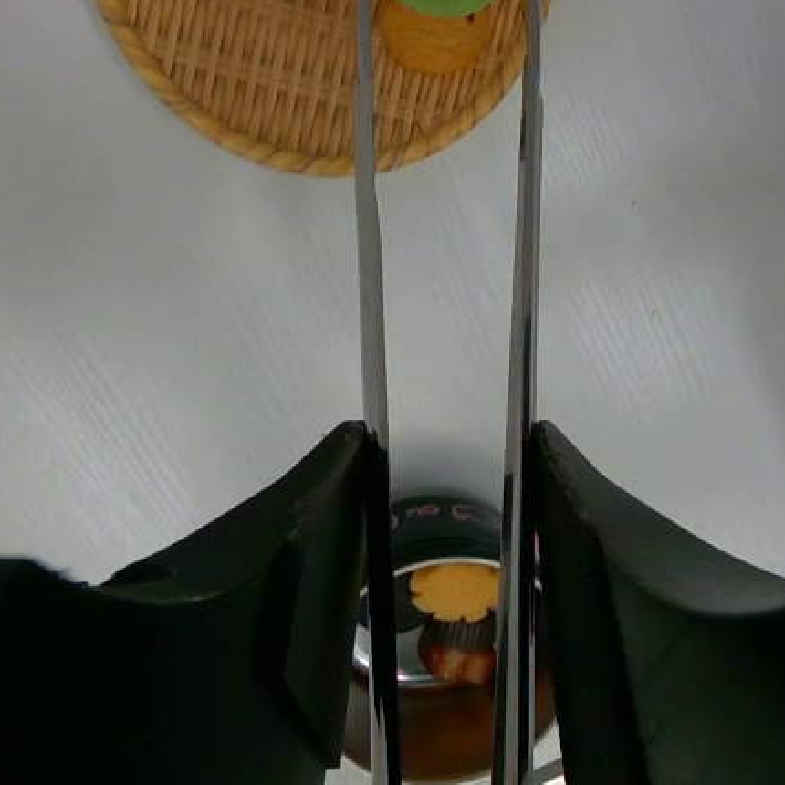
If the image were rotated 180 degrees, which side would the woven plate seen at [240, 37] be on, left or right?
1: left
2: right
=> 2: right
To centre the woven plate seen at [240, 37] in a zoomed-in view, which direction should the image itself be dragged, right or left?
1: left
2: right
=> 2: right
